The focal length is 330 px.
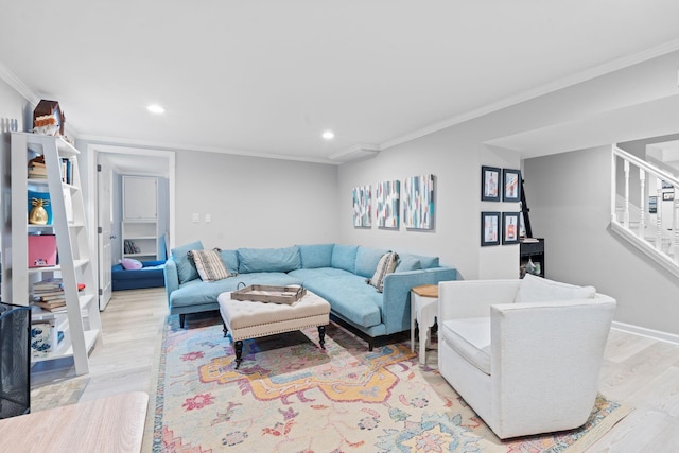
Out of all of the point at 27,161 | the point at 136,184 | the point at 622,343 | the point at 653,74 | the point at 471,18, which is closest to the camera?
the point at 471,18

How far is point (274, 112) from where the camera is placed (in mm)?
3199

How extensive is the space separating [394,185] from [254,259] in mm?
2191

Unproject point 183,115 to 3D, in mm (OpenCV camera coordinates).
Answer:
(-1542, -1098, 3240)

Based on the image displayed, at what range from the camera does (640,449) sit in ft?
5.60

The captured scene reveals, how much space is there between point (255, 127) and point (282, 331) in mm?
2267

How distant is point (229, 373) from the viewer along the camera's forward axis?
8.32ft

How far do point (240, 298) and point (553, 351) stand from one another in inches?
94.9

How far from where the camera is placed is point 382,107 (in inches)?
121

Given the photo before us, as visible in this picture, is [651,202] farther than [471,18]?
Yes

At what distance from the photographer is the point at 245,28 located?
5.88 ft

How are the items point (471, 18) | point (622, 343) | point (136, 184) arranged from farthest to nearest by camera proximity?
point (136, 184) > point (622, 343) > point (471, 18)

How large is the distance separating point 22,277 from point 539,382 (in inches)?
135

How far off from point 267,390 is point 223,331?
1282mm

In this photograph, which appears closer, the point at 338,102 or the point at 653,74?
the point at 653,74

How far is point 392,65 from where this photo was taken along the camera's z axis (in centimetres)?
223

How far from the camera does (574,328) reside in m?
1.74

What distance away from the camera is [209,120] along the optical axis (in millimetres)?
3426

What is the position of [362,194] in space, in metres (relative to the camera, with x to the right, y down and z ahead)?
(0.35, -0.48, 5.00)

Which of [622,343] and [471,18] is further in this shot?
[622,343]

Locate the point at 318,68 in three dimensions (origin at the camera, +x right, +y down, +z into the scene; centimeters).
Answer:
(-14, -109, 227)

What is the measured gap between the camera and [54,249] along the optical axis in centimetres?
261

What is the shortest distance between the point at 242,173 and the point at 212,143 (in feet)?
2.08
